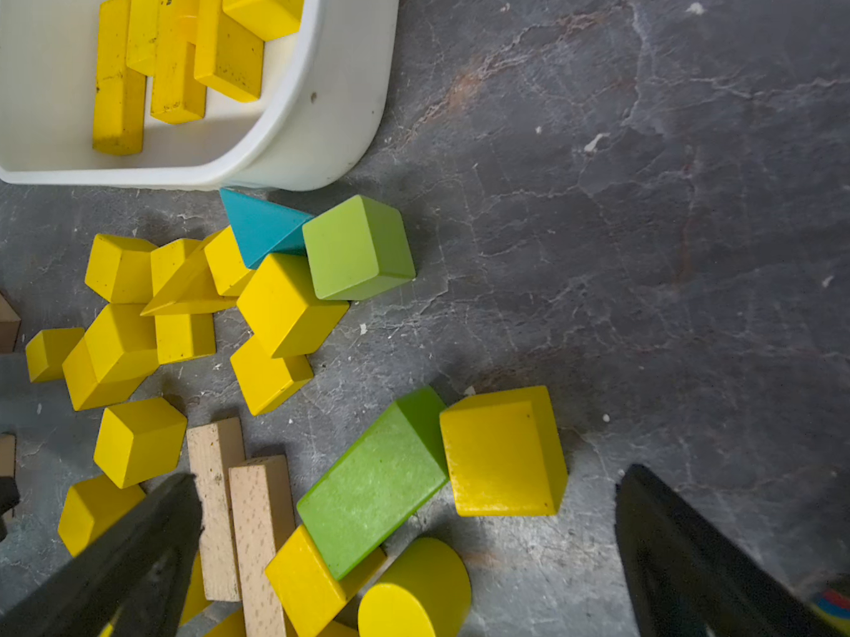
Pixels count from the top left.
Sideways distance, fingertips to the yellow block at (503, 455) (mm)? Right 29 millimetres
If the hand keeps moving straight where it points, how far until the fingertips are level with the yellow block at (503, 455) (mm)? 26 millimetres
